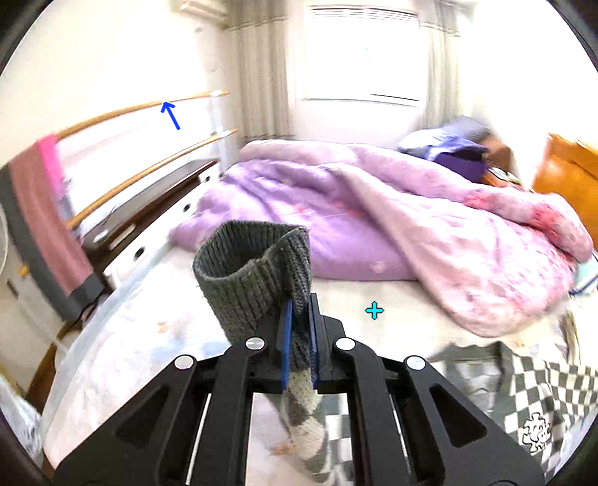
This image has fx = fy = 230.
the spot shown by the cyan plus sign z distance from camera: 511 millimeters.
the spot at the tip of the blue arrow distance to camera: 1390 millimeters.
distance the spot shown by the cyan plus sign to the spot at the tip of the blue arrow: 2020 millimeters.
